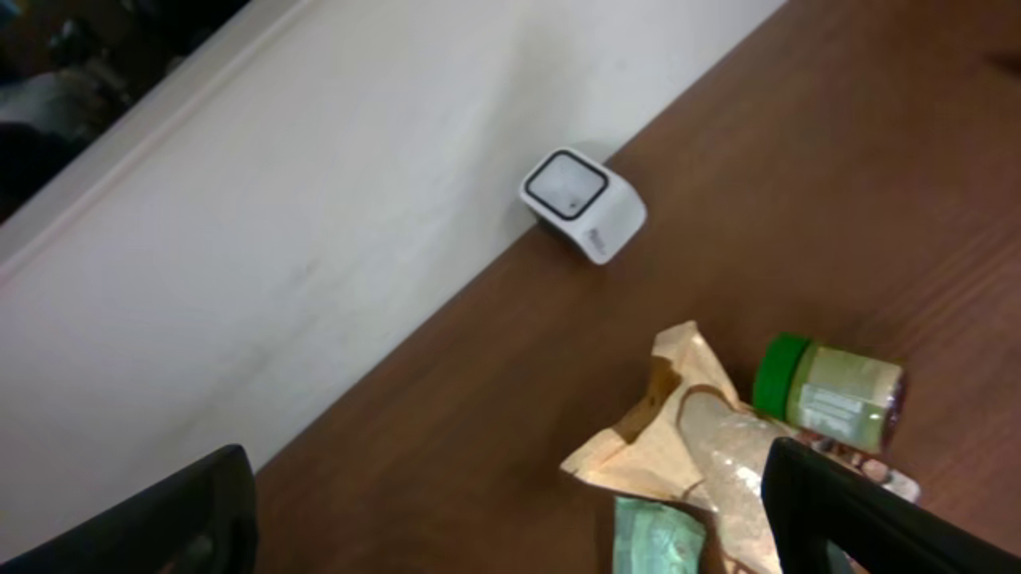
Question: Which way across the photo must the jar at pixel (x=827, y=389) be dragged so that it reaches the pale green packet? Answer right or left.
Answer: left

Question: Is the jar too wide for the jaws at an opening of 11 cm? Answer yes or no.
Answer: no

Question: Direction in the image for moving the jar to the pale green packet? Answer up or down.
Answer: down

